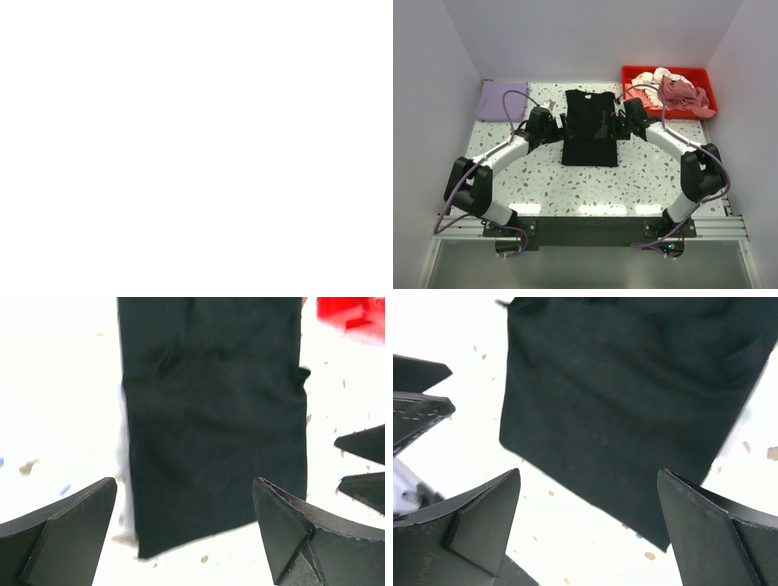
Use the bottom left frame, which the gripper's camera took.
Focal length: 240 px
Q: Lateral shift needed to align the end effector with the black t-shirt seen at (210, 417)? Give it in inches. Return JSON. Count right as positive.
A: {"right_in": 1.0}
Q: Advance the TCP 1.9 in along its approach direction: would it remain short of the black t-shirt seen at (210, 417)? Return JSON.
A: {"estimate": true}
